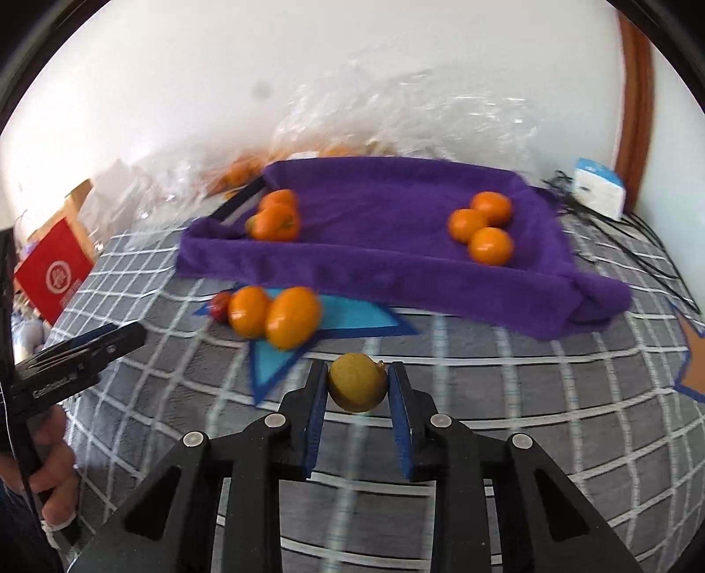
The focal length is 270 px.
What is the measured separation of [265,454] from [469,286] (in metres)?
0.14

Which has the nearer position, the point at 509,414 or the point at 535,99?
the point at 509,414

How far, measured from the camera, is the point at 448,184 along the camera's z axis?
0.30 m

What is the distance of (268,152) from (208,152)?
0.372ft

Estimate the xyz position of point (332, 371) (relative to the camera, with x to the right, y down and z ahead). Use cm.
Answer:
(-1.0, 2.9, 10.9)

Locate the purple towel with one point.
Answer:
[384, 247]

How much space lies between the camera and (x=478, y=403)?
13.1 cm

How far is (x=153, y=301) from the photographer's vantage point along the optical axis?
0.681ft

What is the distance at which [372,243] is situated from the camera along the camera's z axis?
232mm

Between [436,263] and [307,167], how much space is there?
0.26 m

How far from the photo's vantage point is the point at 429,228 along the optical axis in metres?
0.24

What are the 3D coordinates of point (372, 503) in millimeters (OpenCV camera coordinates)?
(7, 93, 100)

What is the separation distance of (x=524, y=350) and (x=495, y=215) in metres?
0.14

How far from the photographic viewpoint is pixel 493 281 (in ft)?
0.50

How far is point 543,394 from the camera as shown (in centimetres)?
12.5

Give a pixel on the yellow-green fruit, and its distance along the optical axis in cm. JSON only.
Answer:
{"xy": [357, 382], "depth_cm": 10.3}

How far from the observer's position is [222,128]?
16.92 inches

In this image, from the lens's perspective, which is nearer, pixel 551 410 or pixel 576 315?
pixel 551 410

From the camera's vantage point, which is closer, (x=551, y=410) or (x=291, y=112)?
(x=551, y=410)
